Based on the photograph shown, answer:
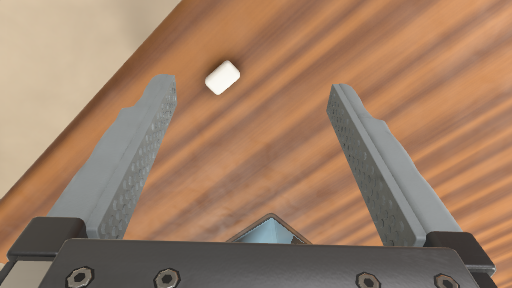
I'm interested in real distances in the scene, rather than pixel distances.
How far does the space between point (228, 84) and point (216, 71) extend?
0.064 feet

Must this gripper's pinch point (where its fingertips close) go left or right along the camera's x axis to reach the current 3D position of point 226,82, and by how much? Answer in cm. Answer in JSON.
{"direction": "left", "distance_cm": 3.2}

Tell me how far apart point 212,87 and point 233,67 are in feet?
0.109

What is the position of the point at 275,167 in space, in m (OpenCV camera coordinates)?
(0.028, 0.033, 0.440)

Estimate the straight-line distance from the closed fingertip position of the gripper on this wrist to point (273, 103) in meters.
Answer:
0.221

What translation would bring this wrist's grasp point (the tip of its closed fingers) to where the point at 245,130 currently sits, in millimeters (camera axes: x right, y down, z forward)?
(-12, 9, 238)

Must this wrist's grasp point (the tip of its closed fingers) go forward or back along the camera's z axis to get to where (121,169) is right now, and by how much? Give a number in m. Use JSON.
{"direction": "back", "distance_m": 0.070}

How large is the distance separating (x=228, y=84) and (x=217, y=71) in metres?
0.019

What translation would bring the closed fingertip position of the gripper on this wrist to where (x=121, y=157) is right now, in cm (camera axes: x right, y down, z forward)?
(-4.2, 3.1, -6.6)

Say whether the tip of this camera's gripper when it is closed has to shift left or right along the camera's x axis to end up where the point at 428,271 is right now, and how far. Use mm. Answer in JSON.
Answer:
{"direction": "right", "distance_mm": 35}

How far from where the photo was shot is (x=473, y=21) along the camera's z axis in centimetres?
34.2

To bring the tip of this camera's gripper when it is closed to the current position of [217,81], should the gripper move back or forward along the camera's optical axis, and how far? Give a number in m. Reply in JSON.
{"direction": "forward", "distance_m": 0.185}

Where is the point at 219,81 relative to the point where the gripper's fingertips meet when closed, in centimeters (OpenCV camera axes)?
(-4.0, -4.4, 18.5)

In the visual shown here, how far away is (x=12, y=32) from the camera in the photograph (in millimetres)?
1015

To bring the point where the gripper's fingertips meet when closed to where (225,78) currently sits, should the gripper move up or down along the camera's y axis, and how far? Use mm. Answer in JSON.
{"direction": "up", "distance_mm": 47}

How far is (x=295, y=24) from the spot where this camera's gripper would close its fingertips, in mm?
202

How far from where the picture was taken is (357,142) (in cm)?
12.3

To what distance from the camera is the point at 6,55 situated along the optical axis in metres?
1.054

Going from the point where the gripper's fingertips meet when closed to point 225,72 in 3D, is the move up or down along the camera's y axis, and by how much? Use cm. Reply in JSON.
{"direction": "up", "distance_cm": 5.2}

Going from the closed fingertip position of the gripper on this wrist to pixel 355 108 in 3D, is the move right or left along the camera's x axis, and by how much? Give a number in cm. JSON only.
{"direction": "right", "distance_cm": 4.6}
